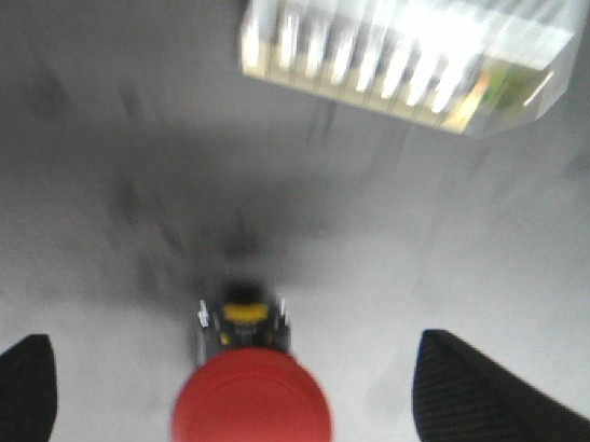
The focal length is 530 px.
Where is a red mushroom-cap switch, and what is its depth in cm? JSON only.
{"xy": [251, 426], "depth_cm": 11.4}
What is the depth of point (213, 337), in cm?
16.6
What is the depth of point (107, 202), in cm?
18.5
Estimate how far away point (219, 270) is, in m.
0.188
